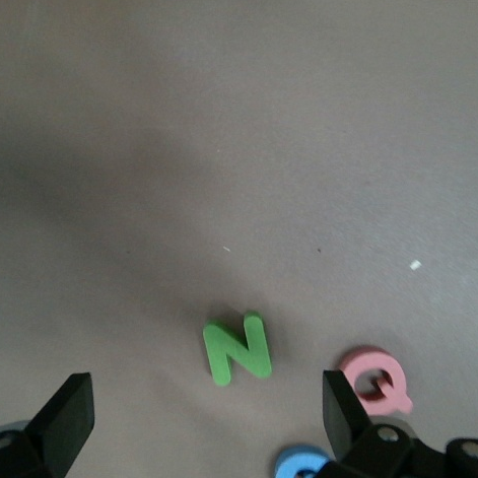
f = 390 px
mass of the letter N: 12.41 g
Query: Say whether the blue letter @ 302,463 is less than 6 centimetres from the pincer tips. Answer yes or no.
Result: no
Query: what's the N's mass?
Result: 12.41 g
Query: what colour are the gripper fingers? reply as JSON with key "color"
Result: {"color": "black"}
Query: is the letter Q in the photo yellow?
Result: no, it's pink
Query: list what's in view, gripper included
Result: three foam-like letters, black gripper fingers, grey surface
